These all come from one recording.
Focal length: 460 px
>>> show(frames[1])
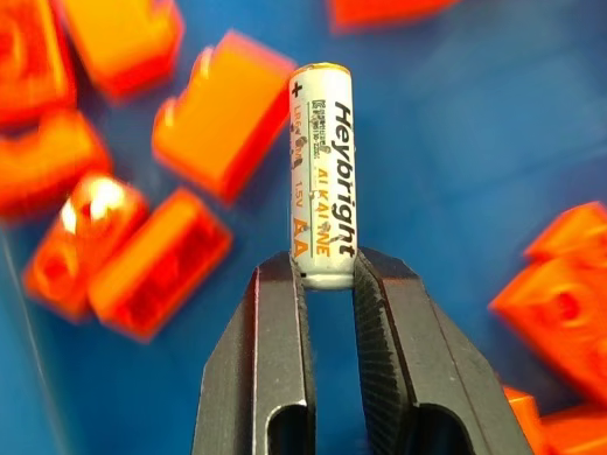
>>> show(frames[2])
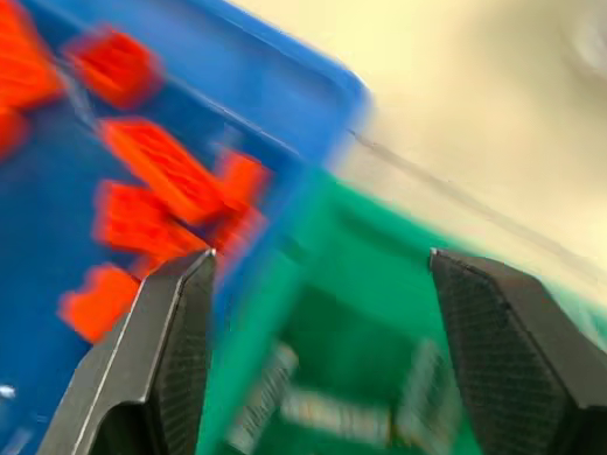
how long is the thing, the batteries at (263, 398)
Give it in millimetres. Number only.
48
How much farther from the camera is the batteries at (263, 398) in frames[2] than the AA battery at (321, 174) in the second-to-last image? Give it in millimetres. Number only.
101
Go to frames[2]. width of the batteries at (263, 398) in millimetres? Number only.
13
